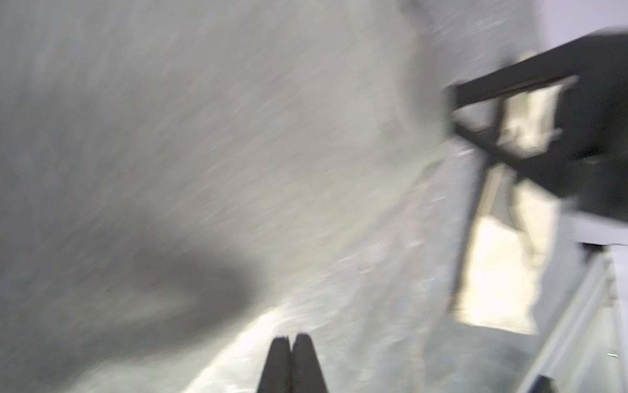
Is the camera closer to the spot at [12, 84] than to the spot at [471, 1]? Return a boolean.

true

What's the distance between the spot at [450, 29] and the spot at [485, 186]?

The vector from the spot at [450, 29] to the spot at [485, 186] has a length of 0.136 m.

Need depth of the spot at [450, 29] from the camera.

The spot at [450, 29] lies at roughly 0.271 m from the camera.

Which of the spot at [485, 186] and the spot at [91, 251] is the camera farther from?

From the camera's viewpoint, the farther of the spot at [485, 186] and the spot at [91, 251] is the spot at [485, 186].

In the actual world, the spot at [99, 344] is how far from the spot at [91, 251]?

The straight-line distance between the spot at [99, 344] and the spot at [91, 251] is 0.039 m.

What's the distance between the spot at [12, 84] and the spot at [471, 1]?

The estimated distance from the spot at [471, 1] to the spot at [12, 84] is 0.342 m.

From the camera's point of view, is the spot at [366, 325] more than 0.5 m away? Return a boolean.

false

